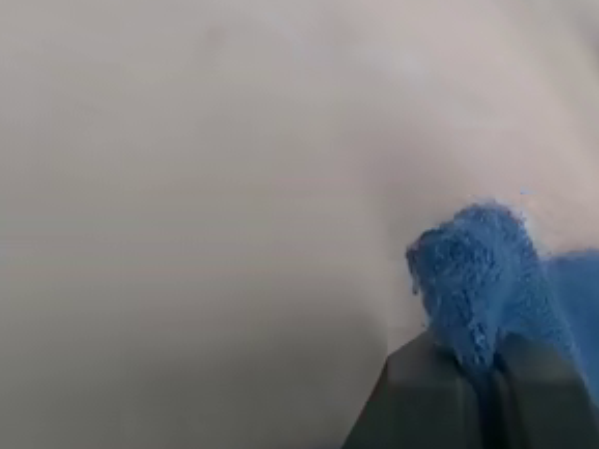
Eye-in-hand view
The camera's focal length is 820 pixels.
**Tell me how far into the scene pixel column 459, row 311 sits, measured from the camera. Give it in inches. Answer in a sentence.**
From the lens, pixel column 459, row 311 is about 4 inches away.

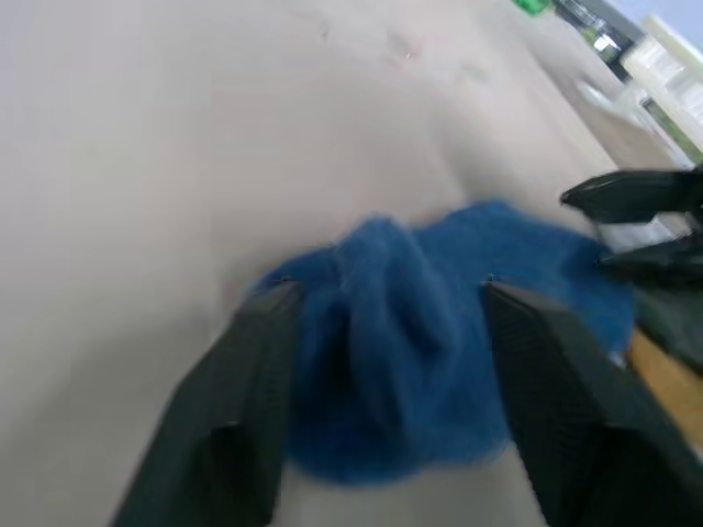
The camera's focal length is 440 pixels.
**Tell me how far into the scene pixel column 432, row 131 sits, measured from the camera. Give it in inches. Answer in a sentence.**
From the lens, pixel column 432, row 131 is about 10 inches away.

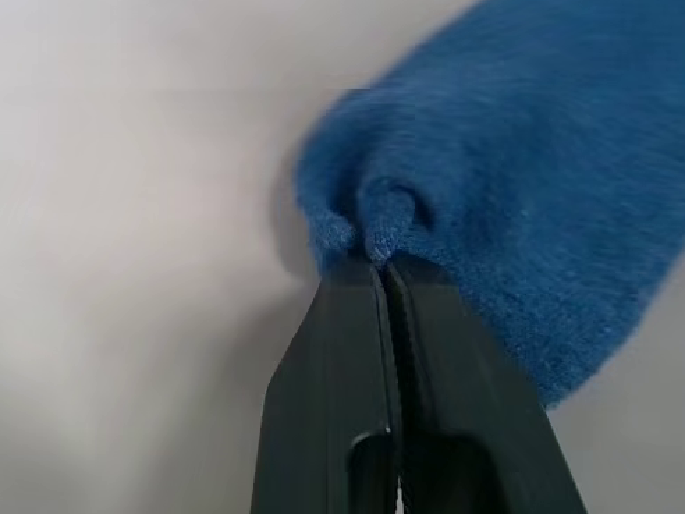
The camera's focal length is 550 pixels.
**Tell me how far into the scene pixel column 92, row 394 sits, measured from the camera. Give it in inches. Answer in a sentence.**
From the lens, pixel column 92, row 394 is about 3 inches away.

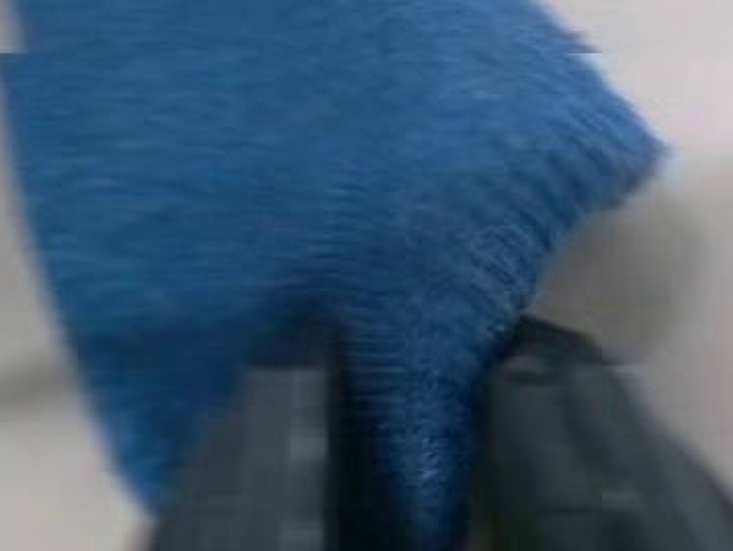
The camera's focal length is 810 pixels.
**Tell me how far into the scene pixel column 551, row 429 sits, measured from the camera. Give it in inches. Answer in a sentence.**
From the lens, pixel column 551, row 429 is about 3 inches away.

